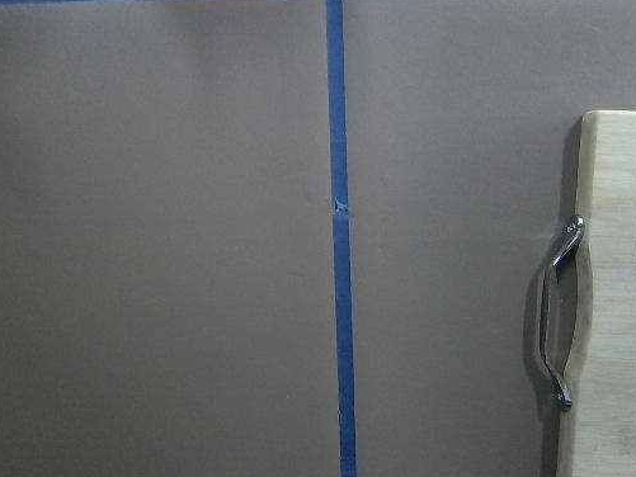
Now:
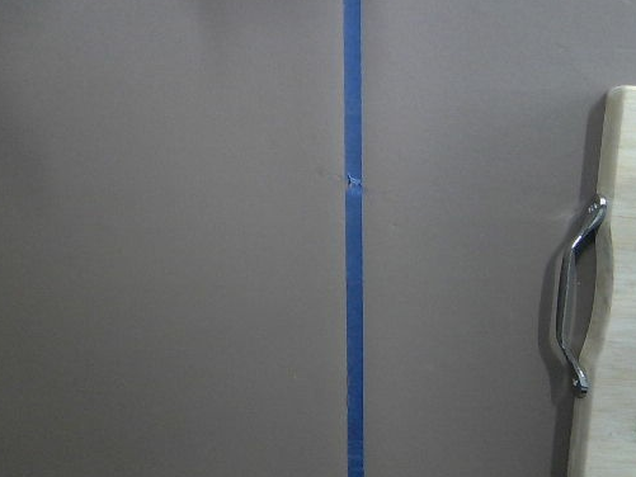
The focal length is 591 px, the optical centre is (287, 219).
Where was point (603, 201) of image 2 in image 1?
[581, 221]
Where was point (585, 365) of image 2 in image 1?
[569, 380]
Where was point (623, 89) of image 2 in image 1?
[597, 113]
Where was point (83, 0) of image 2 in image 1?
[79, 40]
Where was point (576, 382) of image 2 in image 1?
[561, 396]
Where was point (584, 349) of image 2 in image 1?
[568, 364]
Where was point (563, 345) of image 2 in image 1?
[546, 361]
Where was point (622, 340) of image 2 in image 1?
[604, 355]
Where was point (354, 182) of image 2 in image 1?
[341, 207]
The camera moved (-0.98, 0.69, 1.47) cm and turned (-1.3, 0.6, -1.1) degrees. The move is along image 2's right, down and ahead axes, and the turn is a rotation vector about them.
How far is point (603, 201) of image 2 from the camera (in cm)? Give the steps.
In image 1: (581, 221)
Lens distortion: small
Without the rotation = (581, 221) rotated by (1.3, -0.6, 1.1) degrees = (573, 213)
Disparity in x = 573 - 603 = -30 px
Pixels from centre = 573 - 287 = 286 px
Depth = (focal length * move right - pixels from centre * move ahead) / disparity = (591 * (-0.98) - 286 * 1.47) / (-30) = (-579.18 - 420.42) / (-30) = -999.6 / (-30) = 33.3 cm
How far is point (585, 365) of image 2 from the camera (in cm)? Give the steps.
In image 1: (569, 380)
Lens distortion: small
Without the rotation = (569, 380) rotated by (1.3, -0.6, 1.1) degrees = (557, 370)
Disparity in x = 557 - 585 = -28 px
Pixels from centre = 557 - 287 = 270 px
Depth = (focal length * move right - pixels from centre * move ahead) / disparity = (591 * (-0.98) - 270 * 1.47) / (-28) = (-579.18 - 396.9) / (-28) = -976.08 / (-28) = 34.9 cm
